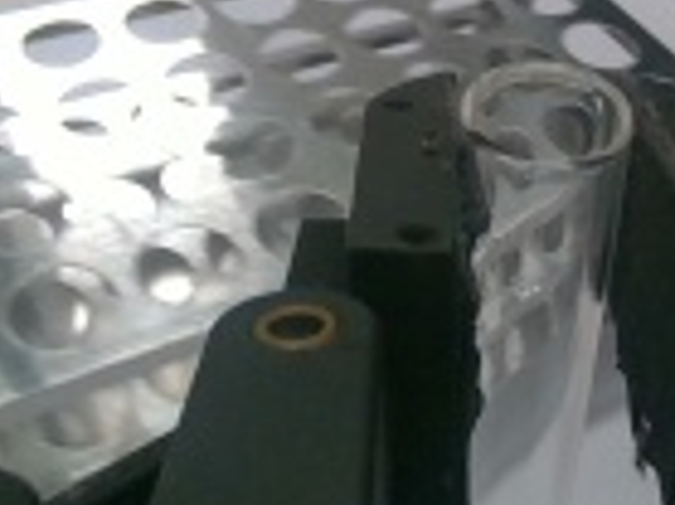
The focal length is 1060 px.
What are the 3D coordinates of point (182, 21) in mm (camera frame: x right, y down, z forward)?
(-36, -54, 244)

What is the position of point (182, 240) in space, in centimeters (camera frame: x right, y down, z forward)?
(-2.8, -0.3, 20.0)

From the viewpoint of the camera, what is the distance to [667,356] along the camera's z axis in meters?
0.087

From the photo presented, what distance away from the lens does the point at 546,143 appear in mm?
102

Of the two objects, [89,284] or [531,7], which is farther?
[531,7]

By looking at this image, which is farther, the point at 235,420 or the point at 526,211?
the point at 526,211

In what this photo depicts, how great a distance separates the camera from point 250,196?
8.22 inches

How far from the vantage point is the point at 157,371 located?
0.209 metres

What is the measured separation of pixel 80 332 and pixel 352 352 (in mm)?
123

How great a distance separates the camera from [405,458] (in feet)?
0.282

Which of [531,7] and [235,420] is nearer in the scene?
[235,420]

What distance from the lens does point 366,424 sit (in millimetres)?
65

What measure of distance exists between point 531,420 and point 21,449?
0.375ft

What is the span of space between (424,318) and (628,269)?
27 mm

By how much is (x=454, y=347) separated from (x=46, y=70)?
169mm

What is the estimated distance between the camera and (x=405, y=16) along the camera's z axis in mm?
252

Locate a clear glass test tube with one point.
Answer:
(531, 371)

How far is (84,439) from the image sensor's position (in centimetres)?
20.5
